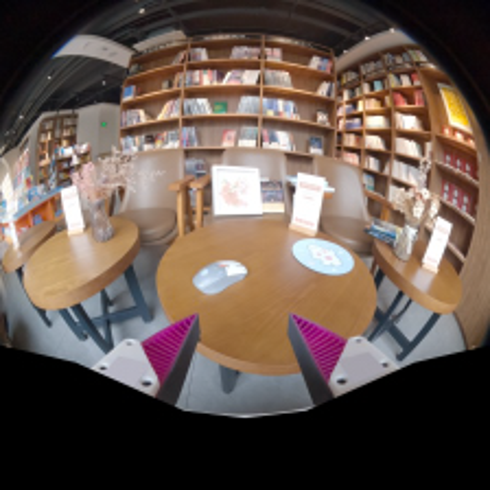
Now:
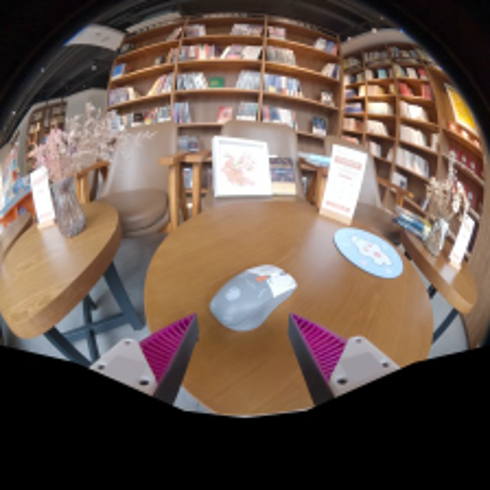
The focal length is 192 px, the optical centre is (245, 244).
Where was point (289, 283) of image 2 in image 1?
[242, 270]
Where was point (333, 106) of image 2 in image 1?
[329, 125]
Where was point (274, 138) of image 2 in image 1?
[266, 163]
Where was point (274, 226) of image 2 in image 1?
[248, 238]
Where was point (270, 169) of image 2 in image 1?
[261, 191]
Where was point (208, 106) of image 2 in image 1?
[213, 129]
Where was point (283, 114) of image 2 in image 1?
[281, 137]
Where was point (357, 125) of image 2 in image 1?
[357, 141]
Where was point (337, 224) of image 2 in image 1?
[303, 236]
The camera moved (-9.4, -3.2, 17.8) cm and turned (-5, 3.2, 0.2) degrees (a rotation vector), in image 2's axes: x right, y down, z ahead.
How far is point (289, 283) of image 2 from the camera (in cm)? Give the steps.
In image 1: (242, 270)
Lens distortion: small
Without the rotation = (242, 270) rotated by (5, -3.2, -0.2) degrees = (231, 253)
Parallax in x = 231 - 289 = -58 px
Pixels from centre = 231 - 245 = -14 px
Depth = (focal length * move right - pixels from centre * move ahead) / parallax = (192 * (-9.4) - (-14) * 17.8) / (-58) = (-1804.8 - (-249.2)) / (-58) = -1555.6 / (-58) = 26.8 cm
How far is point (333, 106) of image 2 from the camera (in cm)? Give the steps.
In image 1: (329, 125)
Lens distortion: too large to triangulate
Depth by eye ~ 149.9 cm
